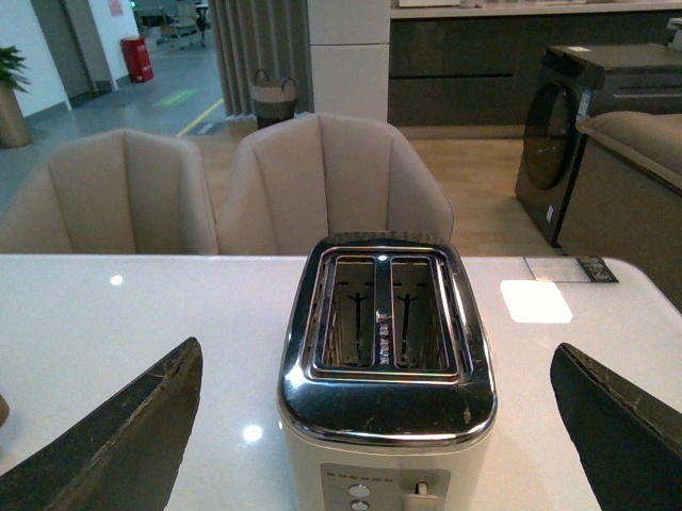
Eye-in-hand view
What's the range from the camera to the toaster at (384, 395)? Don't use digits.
Twenty-eight centimetres.
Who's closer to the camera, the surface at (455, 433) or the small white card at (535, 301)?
The surface at (455, 433).
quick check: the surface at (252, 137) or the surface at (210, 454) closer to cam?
The surface at (210, 454).
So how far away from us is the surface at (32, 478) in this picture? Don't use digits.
Six centimetres.
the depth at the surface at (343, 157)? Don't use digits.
Ninety-two centimetres.
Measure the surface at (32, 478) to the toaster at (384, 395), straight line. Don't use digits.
Twenty-four centimetres.
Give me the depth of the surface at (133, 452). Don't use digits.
Seven centimetres.
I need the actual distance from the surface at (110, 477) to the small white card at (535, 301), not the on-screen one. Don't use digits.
Sixty-seven centimetres.
